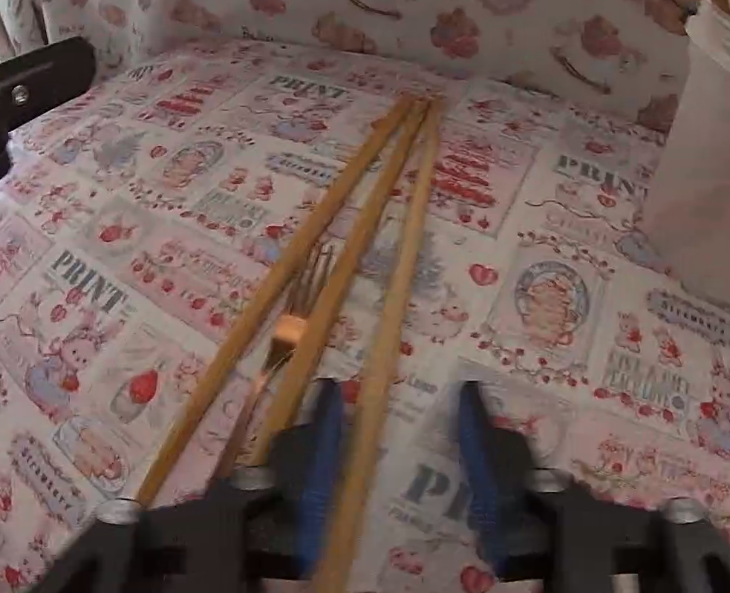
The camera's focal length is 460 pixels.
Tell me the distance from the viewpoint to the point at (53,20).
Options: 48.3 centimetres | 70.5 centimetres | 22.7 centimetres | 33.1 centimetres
33.1 centimetres

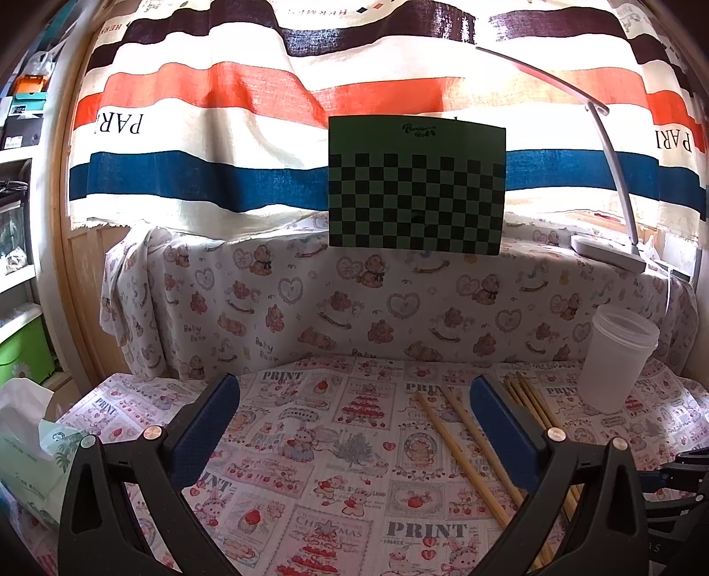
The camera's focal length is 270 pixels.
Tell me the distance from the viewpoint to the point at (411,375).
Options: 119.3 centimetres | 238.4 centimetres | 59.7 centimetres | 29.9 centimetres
29.9 centimetres

